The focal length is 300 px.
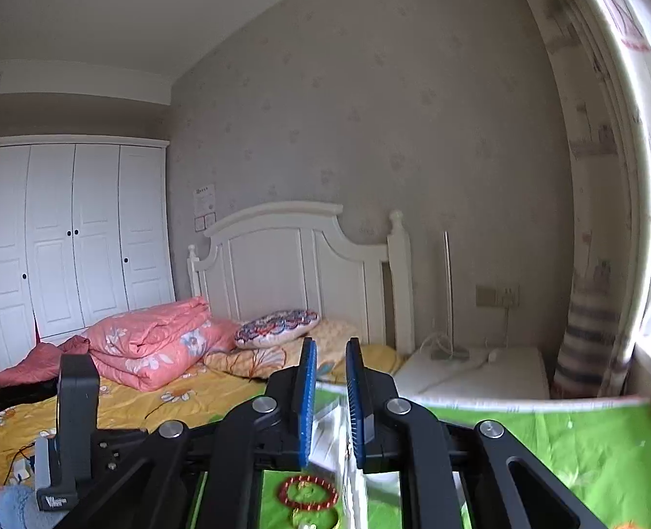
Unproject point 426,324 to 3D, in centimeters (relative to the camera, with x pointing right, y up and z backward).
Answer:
(41.6, -24.3, -116.9)

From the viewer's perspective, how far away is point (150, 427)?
2.284 ft

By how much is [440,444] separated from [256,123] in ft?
5.99

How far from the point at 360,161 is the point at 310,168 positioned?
273 mm

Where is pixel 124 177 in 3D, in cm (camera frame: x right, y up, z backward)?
(-161.0, 70.6, -193.6)

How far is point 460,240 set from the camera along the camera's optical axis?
3.506 ft

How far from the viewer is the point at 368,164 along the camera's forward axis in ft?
4.09

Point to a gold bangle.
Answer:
(314, 519)

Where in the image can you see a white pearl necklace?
[352,496]

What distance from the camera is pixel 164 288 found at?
222.5cm

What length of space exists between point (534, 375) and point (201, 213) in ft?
6.91

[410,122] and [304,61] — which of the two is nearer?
[410,122]

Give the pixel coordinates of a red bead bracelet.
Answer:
[307,490]

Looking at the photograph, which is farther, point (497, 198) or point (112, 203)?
point (112, 203)

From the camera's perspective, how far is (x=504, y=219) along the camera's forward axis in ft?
3.15

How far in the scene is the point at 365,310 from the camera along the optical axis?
1.29 m

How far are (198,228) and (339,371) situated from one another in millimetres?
1508

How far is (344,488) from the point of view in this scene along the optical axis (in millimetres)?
308

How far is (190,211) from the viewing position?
2.07 meters

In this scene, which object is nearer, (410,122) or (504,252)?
(504,252)
